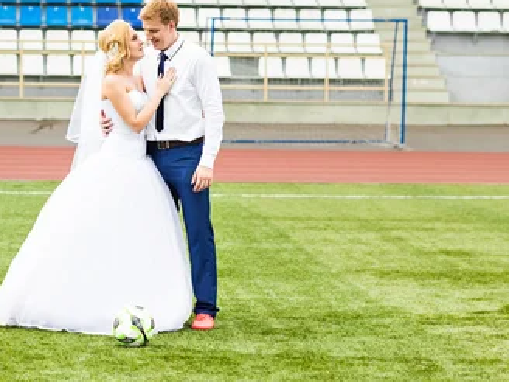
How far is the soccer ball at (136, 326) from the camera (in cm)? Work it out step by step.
Edges: (112, 326), (155, 326)
Actual size ≈ 23.7 cm
Size in pixels = 155 − 112 = 43 px
Focal length ≈ 1390 px
Depth = focal length × actual size ÷ size in pixels = 1390 × 23.7 ÷ 43 = 766.1 cm
